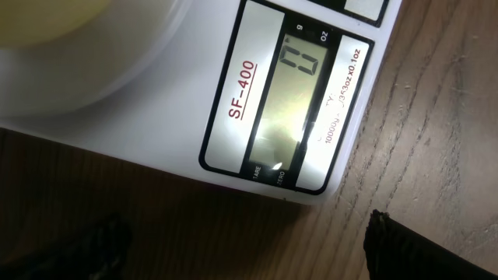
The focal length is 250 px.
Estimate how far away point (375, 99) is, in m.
0.121
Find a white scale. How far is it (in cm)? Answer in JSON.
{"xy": [237, 115], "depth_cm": 9.9}
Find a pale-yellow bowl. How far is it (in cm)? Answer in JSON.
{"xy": [36, 20], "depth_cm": 7.8}
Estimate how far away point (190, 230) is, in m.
0.127
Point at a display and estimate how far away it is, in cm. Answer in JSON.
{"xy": [301, 57], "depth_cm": 10.0}
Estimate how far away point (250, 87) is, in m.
0.098
